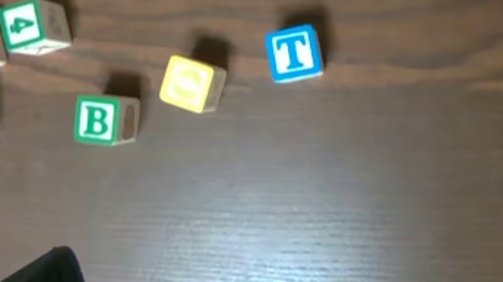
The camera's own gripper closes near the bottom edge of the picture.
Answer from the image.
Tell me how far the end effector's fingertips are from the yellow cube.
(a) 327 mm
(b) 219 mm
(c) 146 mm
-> b
